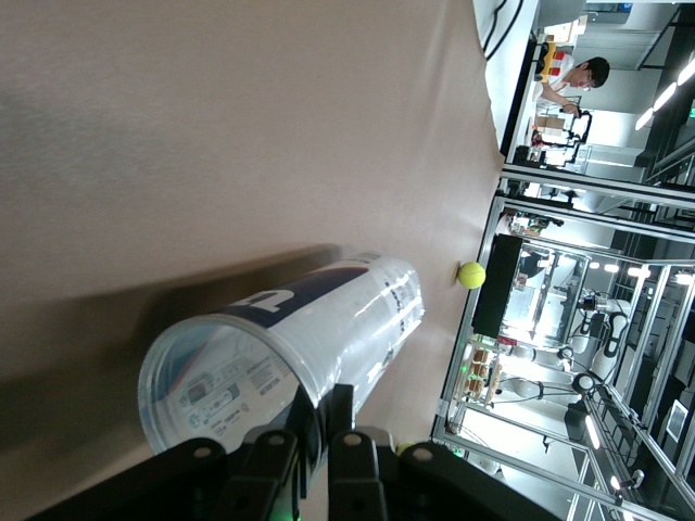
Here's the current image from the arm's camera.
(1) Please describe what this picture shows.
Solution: The picture shows a sideways view of a workspace in which a black gripper is positioned at a clear, cylindrical container with a printed label on a plain tan surface, with a yellow-green ball, metal framing, white robotic arms and a person in the background.
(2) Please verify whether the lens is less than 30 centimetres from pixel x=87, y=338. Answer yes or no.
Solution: Yes.
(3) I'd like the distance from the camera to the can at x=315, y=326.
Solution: 16.3 centimetres.
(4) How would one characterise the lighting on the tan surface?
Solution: Uneven, with a dark shadow beside the container.
